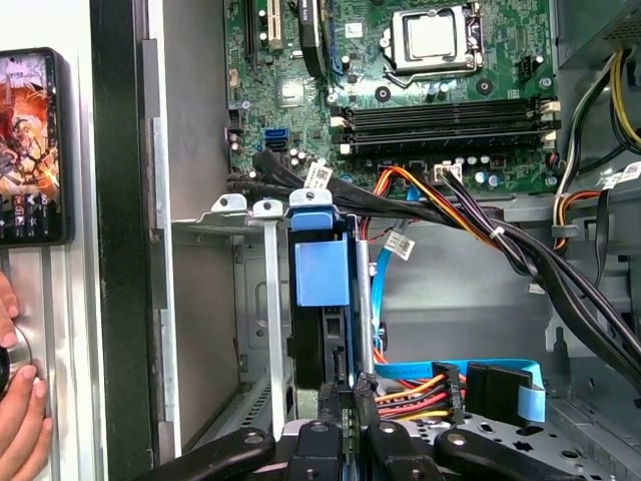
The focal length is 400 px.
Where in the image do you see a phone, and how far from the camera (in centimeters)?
[31, 144], 33.3 centimeters

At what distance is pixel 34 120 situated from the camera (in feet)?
1.090

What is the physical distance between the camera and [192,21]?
0.827 feet

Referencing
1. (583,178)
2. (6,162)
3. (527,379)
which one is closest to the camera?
(527,379)

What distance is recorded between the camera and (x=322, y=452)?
0.097 metres

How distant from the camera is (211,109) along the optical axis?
0.909 ft

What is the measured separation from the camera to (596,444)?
20.5 cm

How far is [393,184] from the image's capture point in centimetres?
29.5

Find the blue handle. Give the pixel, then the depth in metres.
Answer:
(321, 274), 0.161 metres

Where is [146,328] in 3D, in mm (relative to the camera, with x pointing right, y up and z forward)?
(-67, -32, 151)

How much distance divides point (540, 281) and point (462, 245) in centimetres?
9.3

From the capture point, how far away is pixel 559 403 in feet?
0.906

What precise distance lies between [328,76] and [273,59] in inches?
1.82

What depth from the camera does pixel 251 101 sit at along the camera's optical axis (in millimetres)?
308

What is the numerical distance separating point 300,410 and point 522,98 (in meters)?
0.261

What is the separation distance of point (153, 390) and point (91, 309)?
23.1cm

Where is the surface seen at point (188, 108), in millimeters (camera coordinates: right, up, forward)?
(-80, 83, 239)

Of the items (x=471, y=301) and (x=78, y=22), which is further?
(x=78, y=22)

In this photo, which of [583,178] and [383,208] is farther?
[583,178]
